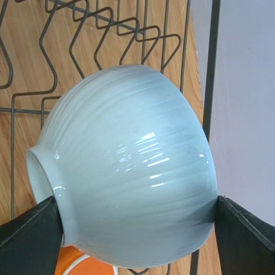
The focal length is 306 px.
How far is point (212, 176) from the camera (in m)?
0.137
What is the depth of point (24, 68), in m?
0.305
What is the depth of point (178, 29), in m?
0.460
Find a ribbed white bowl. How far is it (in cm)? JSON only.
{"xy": [129, 163], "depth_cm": 12.6}
